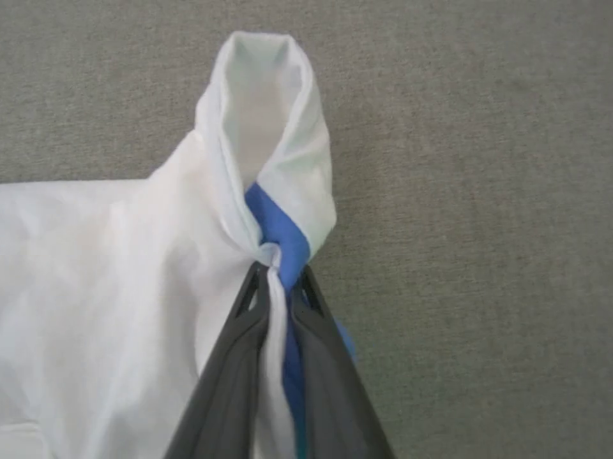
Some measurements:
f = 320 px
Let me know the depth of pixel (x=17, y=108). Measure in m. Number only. 0.166
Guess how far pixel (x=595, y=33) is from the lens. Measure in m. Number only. 0.189
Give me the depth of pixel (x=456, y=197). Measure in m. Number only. 0.156
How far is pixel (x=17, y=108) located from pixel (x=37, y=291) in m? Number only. 0.113
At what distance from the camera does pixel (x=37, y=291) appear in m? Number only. 0.125
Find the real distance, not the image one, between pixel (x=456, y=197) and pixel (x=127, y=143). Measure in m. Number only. 0.165
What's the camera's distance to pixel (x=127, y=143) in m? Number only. 0.158
